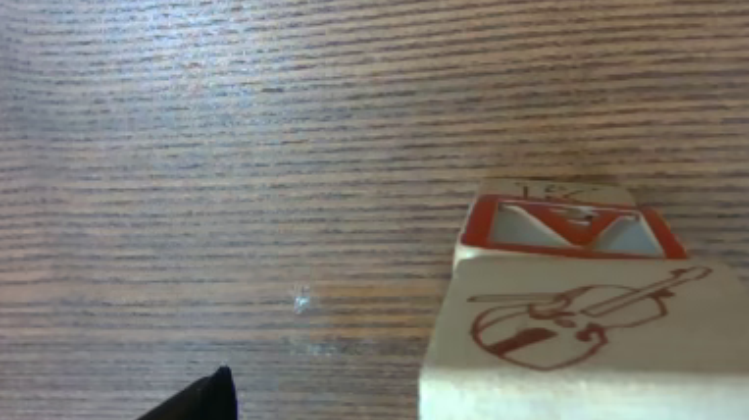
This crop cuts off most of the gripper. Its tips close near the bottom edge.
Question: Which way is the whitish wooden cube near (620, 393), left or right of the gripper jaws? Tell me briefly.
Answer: I'd say right.

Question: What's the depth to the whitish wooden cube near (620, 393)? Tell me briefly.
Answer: Depth: 4.9 centimetres.

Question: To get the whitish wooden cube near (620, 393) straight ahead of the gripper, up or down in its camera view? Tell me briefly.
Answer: In the picture, up.

